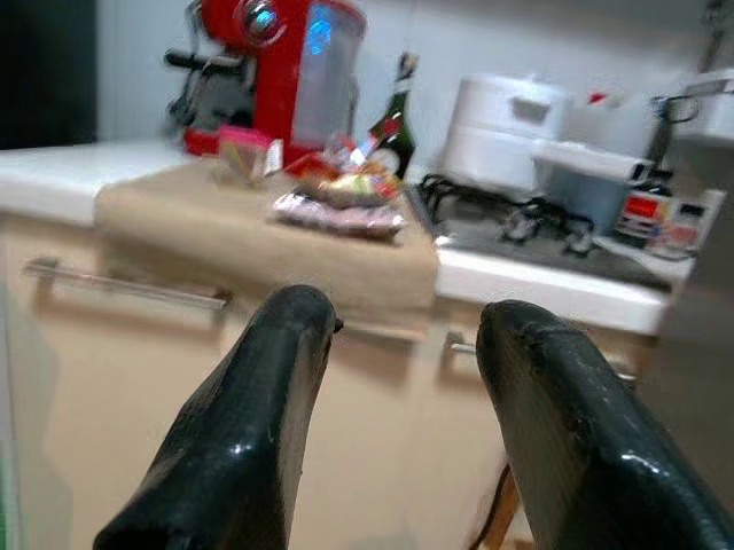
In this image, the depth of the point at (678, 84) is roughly 91.0 cm.
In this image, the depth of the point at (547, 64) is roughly 90.3 cm.
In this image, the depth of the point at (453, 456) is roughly 54.5 cm.
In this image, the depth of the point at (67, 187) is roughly 44.2 cm.
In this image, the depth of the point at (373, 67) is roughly 91.4 cm.
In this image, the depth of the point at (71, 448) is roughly 55.7 cm.
